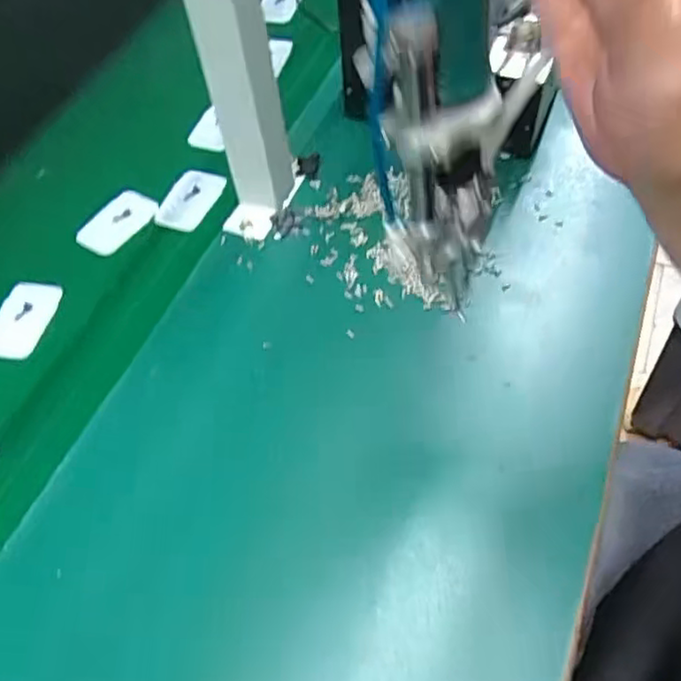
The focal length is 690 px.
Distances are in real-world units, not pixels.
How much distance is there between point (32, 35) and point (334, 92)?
21.58 inches

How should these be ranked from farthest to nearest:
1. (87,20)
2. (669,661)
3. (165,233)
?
(87,20), (165,233), (669,661)

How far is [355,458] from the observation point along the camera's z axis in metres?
0.520

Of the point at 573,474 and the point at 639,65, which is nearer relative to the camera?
the point at 639,65

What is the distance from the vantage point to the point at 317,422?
52.1cm

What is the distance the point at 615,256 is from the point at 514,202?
10.1 cm

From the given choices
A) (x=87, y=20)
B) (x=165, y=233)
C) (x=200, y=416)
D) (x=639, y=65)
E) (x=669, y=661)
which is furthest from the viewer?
(x=87, y=20)

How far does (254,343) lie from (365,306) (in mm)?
91

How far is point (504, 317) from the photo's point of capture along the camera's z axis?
52.5 cm

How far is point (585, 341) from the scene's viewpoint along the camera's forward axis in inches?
20.17

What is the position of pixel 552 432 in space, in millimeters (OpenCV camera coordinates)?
(161, 70, 518)

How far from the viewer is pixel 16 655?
1.354 ft

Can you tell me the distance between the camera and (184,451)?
497mm

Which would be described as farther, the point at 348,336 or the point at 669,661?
the point at 348,336

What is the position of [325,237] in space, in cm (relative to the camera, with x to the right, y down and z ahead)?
(-1.2, -8.6, 57.9)

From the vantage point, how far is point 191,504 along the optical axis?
1.608 feet

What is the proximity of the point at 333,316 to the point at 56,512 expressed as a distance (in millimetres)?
236

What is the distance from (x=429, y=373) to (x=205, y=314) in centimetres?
17.3

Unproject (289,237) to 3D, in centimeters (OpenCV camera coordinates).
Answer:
(-4.3, -8.7, 58.6)

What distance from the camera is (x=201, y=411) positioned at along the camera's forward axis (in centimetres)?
50.4

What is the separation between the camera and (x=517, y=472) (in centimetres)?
52.0

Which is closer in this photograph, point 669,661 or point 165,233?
point 669,661

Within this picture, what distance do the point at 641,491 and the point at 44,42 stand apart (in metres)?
0.986
